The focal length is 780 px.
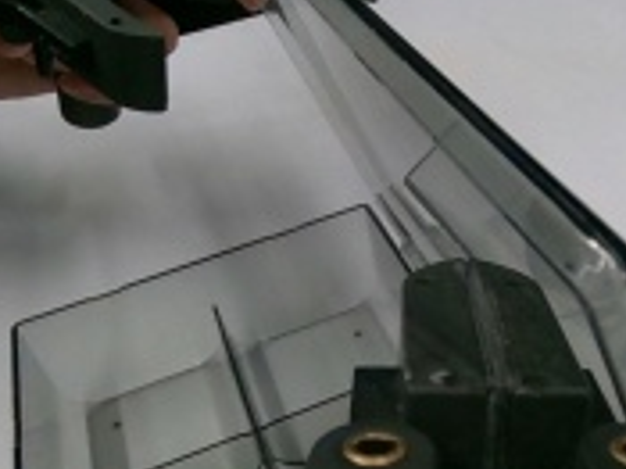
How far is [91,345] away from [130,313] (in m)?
0.018

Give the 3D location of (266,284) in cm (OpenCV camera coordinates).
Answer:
(-1.5, 1.8, 27.3)

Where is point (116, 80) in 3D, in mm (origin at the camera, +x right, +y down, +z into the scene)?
(-48, -38, 197)

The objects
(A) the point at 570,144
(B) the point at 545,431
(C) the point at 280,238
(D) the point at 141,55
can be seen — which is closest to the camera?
(B) the point at 545,431

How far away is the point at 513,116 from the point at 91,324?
0.755ft

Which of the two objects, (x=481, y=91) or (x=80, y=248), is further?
(x=481, y=91)

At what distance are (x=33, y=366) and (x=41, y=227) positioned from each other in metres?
0.147

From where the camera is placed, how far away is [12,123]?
48.6 centimetres

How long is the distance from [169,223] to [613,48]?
256mm

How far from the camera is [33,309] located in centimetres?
33.7

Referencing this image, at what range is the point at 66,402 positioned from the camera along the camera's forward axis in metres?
0.277

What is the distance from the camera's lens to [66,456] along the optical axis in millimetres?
263

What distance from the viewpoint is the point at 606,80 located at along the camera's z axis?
0.394 m

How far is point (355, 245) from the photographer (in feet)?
0.898

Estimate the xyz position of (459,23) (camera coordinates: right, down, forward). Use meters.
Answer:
(0.091, -0.130, 0.479)

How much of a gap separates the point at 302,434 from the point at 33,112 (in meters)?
0.332

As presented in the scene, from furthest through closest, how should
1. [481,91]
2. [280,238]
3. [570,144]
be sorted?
1. [481,91]
2. [570,144]
3. [280,238]

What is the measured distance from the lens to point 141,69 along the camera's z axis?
19.5cm

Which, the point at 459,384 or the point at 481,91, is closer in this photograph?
the point at 459,384

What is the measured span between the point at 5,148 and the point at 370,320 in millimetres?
272

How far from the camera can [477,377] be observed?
0.075 metres

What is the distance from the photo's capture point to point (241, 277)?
0.878 ft
